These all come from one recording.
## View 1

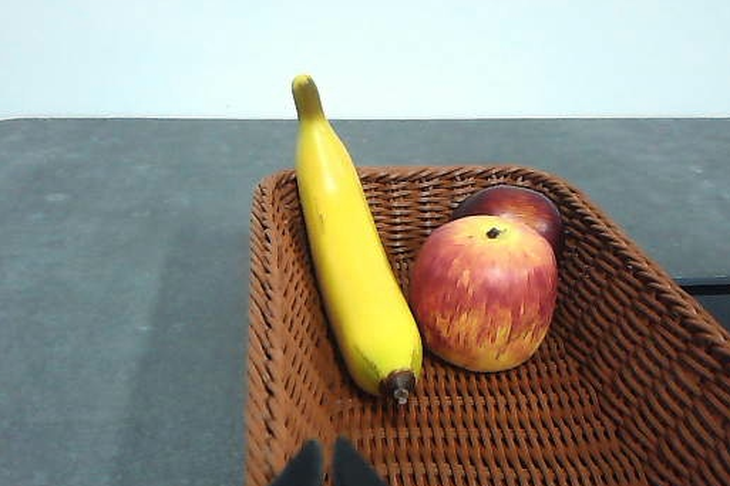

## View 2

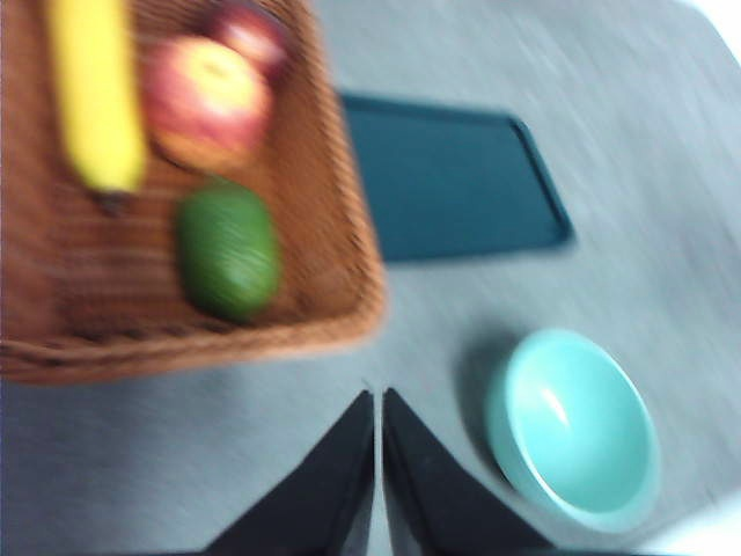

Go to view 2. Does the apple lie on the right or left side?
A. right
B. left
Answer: B. left
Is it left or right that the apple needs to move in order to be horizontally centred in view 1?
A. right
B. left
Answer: B. left
